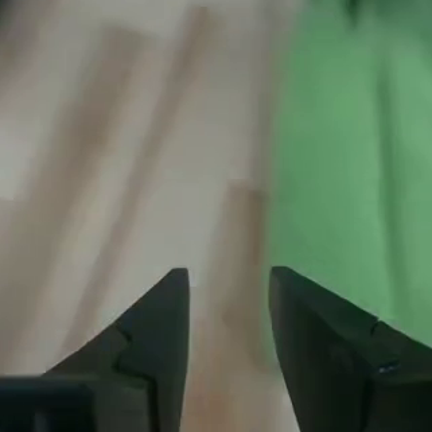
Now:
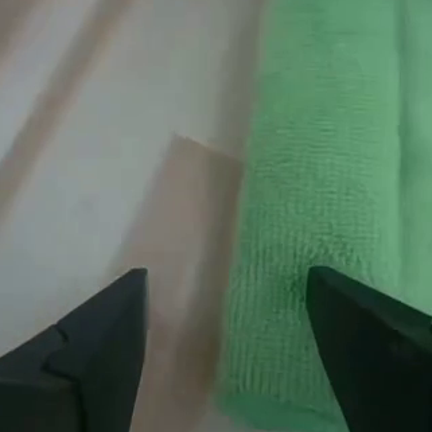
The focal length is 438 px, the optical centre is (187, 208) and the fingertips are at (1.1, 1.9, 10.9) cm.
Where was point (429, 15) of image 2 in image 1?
[408, 58]
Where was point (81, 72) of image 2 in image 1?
[157, 148]
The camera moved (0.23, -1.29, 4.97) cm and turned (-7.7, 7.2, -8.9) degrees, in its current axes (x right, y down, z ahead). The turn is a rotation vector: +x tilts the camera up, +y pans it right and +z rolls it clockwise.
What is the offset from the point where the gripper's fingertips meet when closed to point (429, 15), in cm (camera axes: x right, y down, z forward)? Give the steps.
Match in image 1: (408, 58)
Lens distortion: small
Corrected for the turn = (408, 58) rotated by (7.7, -7.2, 8.9) degrees = (376, 32)
Parallax in x = 376 - 429 = -53 px
Pixels from centre = 376 - 187 = 189 px
Depth = (focal length · move right - pixels from centre · move ahead) / parallax = (438 · 0.23 - 189 · 4.97) / (-53) = (100.74 - 939.33) / (-53) = -838.59 / (-53) = 15.8 cm
Right of the camera ≈ 8.9 cm
Down from the camera ≈ -7.0 cm
Offset = (right, down, depth) - fingertips = (8.9, -7.0, 15.8) - (1.1, 1.9, 10.9) = (7.8, -8.9, 4.9) cm
Between the fingers? no
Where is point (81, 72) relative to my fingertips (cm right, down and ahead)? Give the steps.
Match in image 1: (157, 148)
Lens distortion: small
Corrected for the turn = (157, 148) rotated by (7.7, -7.2, 8.9) degrees = (114, 77)
Parallax in x = 114 - 81 = 33 px
Pixels from centre = 114 - 187 = -73 px
Depth = (focal length · move right - pixels from centre · move ahead) / parallax = (438 · 0.23 - (-73) · 4.97) / 33 = (100.74 - (-362.81)) / 33 = 463.55 / 33 = 14.0 cm
Right of the camera = (x - centre x) · depth / focal length = (81 - 187) · 14.0 / 438 = -3.4 cm
Down from the camera = (y - centre y) · depth / focal length = (72 - 208) · 14.0 / 438 = -4.3 cm
Offset = (right, down, depth) - fingertips = (-3.4, -4.3, 14.0) - (1.1, 1.9, 10.9) = (-4.5, -6.2, 3.1) cm
Between the fingers? no
